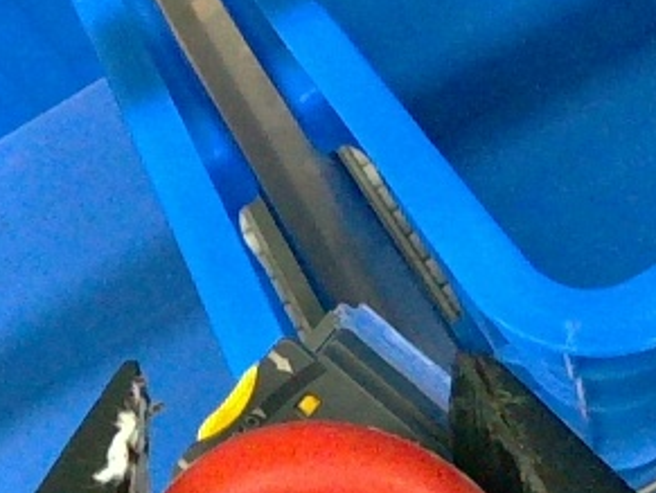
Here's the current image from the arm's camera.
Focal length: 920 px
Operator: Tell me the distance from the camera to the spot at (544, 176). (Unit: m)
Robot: Approximately 0.396 m.
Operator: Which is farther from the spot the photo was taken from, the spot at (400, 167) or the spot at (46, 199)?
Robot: It's the spot at (46, 199).
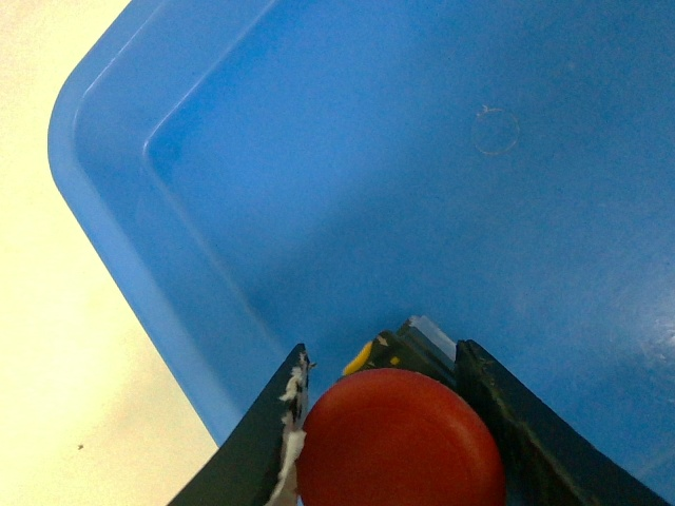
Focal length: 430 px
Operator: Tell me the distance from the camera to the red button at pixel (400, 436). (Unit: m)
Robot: Approximately 0.074 m.
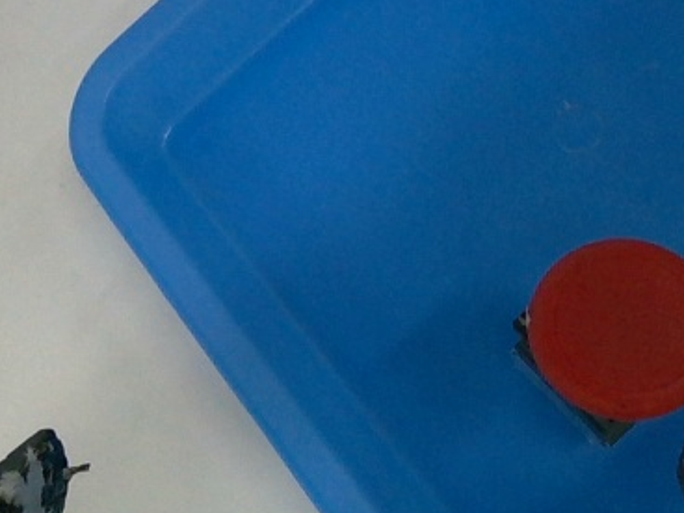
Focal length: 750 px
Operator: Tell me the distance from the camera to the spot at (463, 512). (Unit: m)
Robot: Approximately 0.219 m.
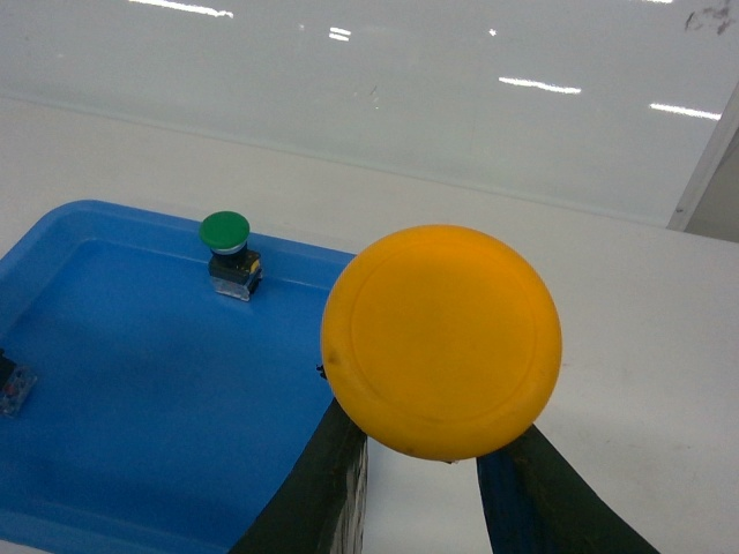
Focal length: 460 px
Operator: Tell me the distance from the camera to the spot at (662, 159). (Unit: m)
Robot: Approximately 0.496 m.
